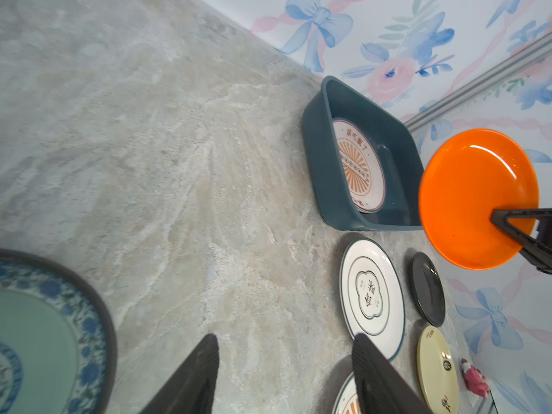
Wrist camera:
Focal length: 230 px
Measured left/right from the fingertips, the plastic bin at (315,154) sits 4 cm to the right.
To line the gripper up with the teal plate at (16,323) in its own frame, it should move 18 cm to the left and 4 cm down.
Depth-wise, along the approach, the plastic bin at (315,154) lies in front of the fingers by 30 cm.
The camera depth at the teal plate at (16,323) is 15 cm.
